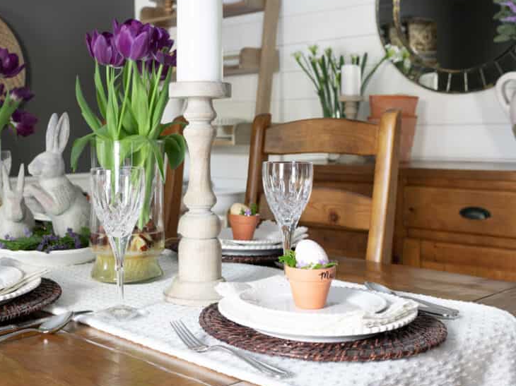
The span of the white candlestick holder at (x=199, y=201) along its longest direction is 0.34 m.
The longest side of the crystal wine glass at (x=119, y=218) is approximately 0.22 m.
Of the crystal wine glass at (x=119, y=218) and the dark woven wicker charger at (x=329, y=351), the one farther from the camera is the crystal wine glass.
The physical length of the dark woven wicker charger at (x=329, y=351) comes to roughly 0.31 m.
